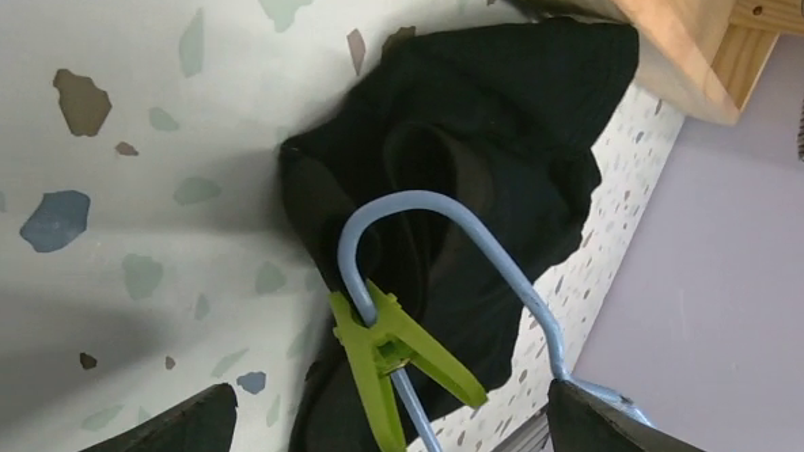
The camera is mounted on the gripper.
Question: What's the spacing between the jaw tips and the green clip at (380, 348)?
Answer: 1.8 cm

